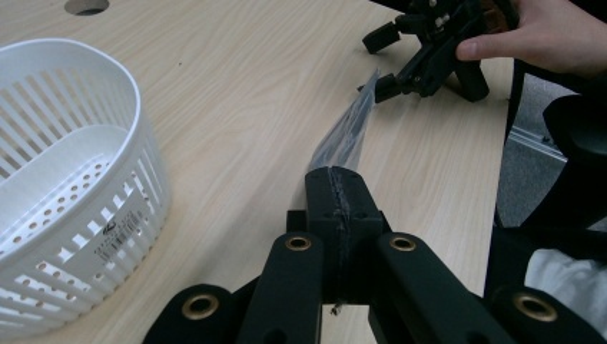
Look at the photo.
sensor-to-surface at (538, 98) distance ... 1431 mm
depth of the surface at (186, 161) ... 274 mm
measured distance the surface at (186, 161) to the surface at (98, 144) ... 70 mm
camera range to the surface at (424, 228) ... 264 mm
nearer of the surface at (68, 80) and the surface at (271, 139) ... the surface at (68, 80)
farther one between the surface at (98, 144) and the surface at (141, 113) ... the surface at (98, 144)
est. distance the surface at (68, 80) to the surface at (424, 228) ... 290 mm
